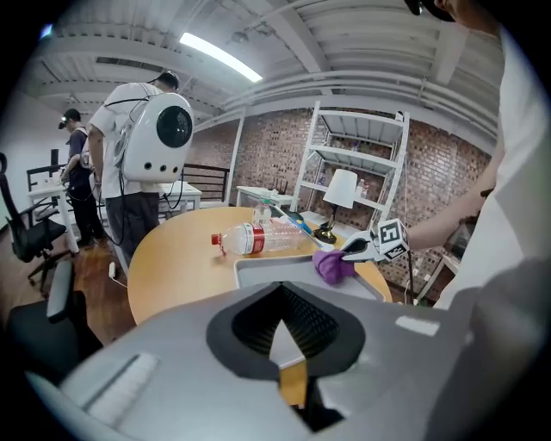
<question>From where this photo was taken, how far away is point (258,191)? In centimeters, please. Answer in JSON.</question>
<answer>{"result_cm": 180.5}</answer>
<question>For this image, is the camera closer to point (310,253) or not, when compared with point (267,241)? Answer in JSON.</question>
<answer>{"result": false}</answer>
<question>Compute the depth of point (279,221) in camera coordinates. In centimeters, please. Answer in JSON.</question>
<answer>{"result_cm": 55.7}</answer>
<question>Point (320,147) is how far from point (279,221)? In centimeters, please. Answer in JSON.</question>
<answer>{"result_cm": 107.3}</answer>
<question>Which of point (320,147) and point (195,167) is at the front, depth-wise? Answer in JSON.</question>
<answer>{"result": "point (320,147)"}</answer>
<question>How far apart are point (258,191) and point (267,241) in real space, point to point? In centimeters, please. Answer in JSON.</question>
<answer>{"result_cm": 148.2}</answer>
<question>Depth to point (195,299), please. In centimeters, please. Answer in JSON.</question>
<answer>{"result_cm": 22.0}</answer>
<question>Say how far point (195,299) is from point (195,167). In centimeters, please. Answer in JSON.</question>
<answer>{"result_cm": 290.5}</answer>
